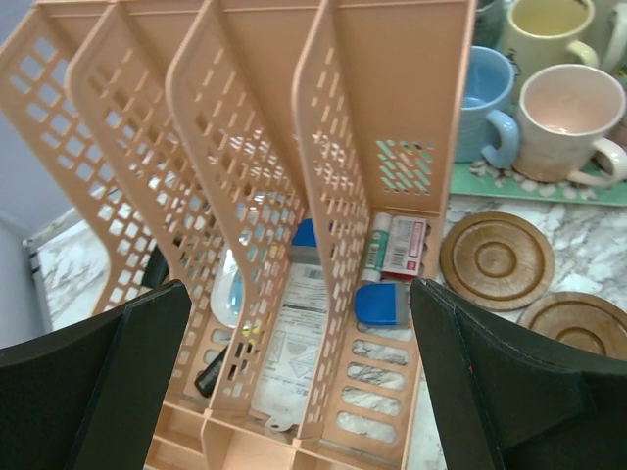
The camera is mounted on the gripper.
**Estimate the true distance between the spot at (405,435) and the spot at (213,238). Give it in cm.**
28.4 cm

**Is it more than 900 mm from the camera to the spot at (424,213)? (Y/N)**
N

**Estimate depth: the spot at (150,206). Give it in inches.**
13.1 in

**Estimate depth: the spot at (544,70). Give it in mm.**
378 mm

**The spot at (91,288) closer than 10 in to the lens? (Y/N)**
N

